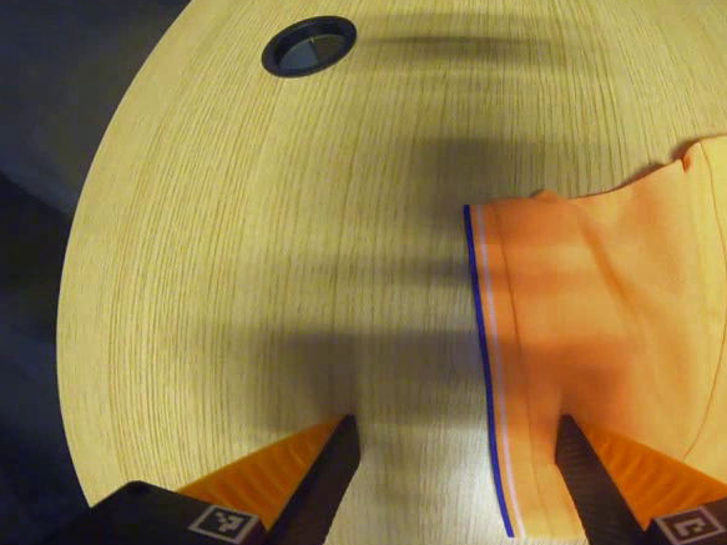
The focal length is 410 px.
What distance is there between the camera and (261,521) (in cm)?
7.8

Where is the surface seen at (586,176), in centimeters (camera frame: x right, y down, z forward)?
(9.4, -4.8, 14.7)

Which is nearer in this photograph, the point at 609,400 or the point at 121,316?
the point at 609,400

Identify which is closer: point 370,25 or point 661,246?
point 661,246

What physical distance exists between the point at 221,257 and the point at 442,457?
141 mm

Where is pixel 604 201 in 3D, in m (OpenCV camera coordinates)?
(0.101, -0.035, 0.145)

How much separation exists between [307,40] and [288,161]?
0.104m

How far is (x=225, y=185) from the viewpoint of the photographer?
0.630 feet

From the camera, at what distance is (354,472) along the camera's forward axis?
148mm

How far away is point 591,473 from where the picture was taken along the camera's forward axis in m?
0.094

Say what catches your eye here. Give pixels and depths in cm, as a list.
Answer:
- orange polo shirt [720, 306]: 12.1 cm
- wooden table [283, 242]: 17.6 cm

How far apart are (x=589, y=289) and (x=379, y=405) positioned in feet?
0.332

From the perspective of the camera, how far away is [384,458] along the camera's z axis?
153 mm

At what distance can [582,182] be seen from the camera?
0.148 m

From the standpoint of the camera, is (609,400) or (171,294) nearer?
(609,400)

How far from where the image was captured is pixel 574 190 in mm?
148

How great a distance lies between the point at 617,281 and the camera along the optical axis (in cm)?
13.9

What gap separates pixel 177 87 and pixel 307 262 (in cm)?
17.6
